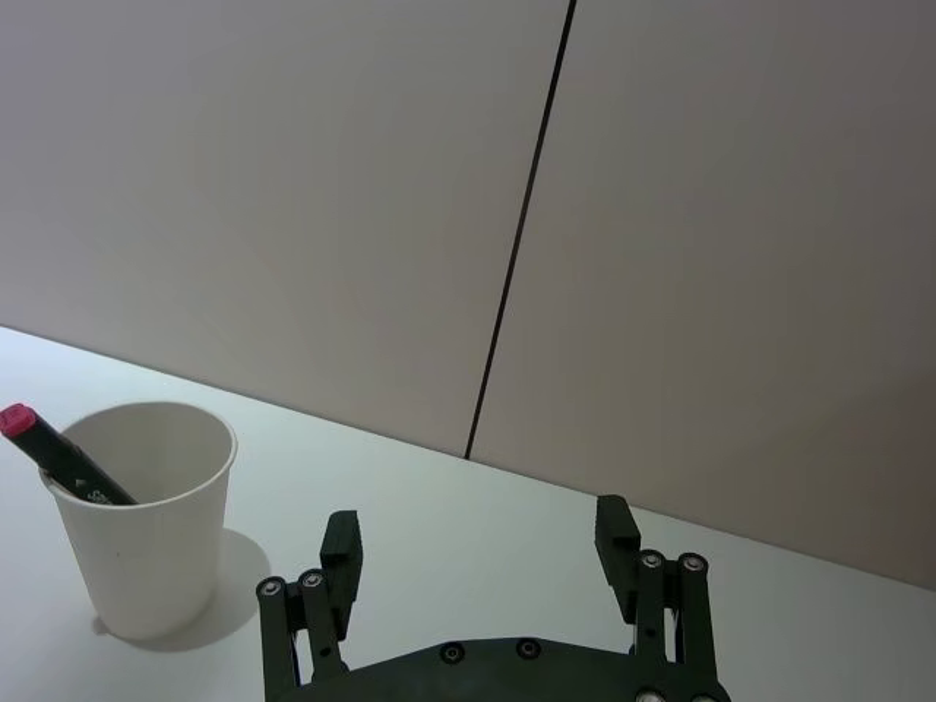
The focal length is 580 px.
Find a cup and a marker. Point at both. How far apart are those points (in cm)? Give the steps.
Cup: at (148, 555), depth ≈ 27.9 cm
Marker: at (66, 464), depth ≈ 26.6 cm
Gap across the image ≈ 5.6 cm
Depth gap = 27.9 − 26.6 = 1.3 cm
Straight-line distance = √(gap across the image² + depth gap²) = √(5.6² + 1.3²) = 5.7 cm
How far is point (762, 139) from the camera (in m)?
0.36
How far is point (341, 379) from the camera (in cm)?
51.8
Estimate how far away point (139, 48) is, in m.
0.42
